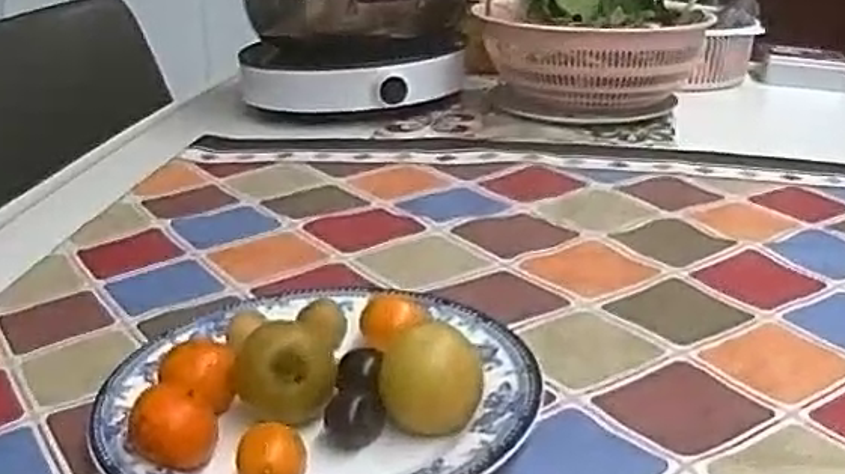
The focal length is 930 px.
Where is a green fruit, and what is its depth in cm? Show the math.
Pixel: (430, 378)
Endpoints: (430, 321), (430, 435)
Size in the image = 435 − 321 = 114 px
Real size ≈ 5.1 cm
Distance = focal length × real size / size in the image = 930 × 5.1 / 114 = 41.6 cm
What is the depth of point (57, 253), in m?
0.630
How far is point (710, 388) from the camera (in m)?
0.462
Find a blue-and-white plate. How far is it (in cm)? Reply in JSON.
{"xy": [405, 473], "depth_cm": 39.0}
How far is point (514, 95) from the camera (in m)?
0.888
